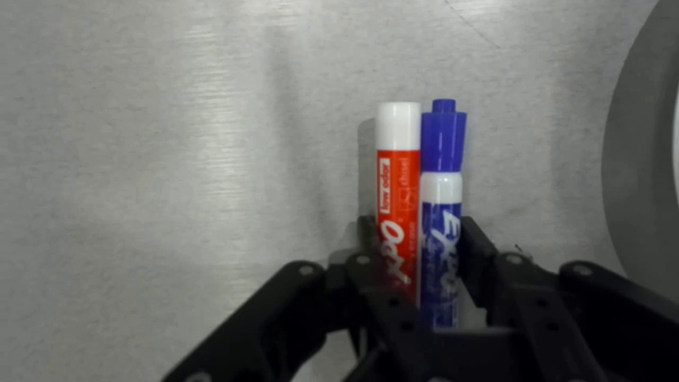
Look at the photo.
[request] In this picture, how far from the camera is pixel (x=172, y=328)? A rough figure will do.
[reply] The camera is 19 centimeters from pixel (x=172, y=328).
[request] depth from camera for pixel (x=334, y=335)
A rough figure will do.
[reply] It's roughly 19 centimeters from the lens.
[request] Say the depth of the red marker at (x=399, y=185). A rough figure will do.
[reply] About 15 centimeters.
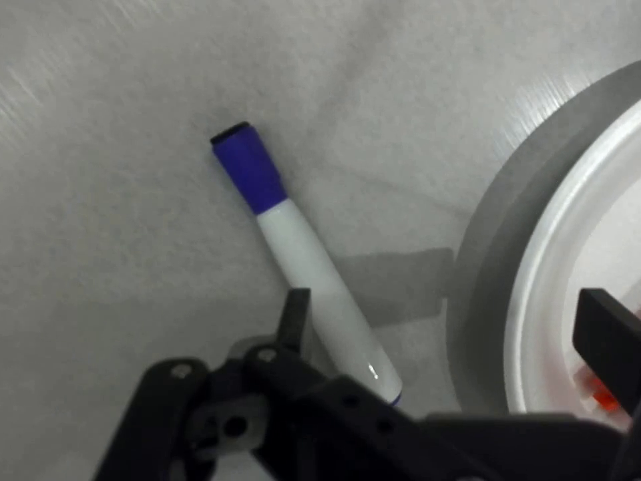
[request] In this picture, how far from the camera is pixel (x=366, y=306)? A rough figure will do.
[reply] The camera is 21 centimeters from pixel (x=366, y=306).
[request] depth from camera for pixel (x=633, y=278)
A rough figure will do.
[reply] It's roughly 21 centimeters from the lens.
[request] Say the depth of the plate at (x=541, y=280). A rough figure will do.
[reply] About 18 centimeters.
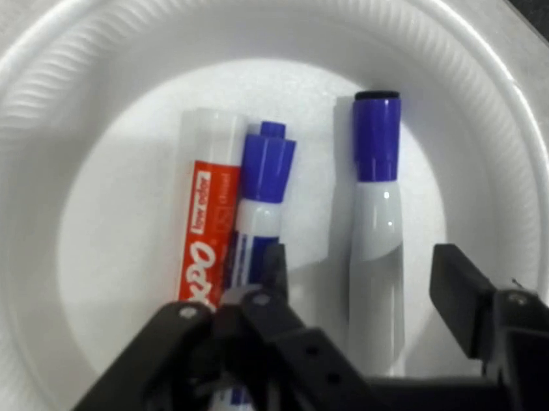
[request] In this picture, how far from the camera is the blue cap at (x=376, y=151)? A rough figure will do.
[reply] The camera is 18 centimeters from the blue cap at (x=376, y=151).
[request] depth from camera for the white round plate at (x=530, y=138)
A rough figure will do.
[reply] It's roughly 17 centimeters from the lens.
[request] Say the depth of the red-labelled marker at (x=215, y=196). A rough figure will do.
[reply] About 17 centimeters.
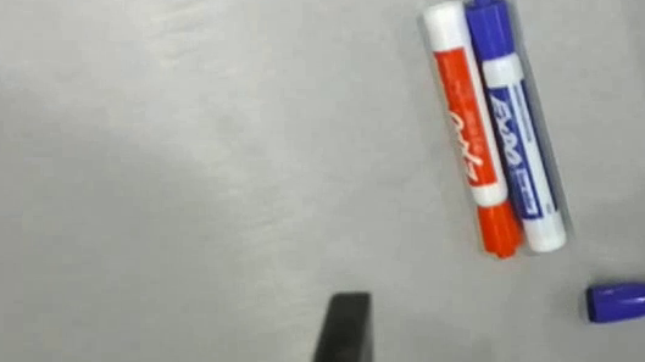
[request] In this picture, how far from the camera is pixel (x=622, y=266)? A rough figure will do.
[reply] The camera is 42 centimeters from pixel (x=622, y=266).
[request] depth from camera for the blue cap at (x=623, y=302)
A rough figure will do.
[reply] It's roughly 41 centimeters from the lens.
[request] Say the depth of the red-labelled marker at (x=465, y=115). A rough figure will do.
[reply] About 39 centimeters.
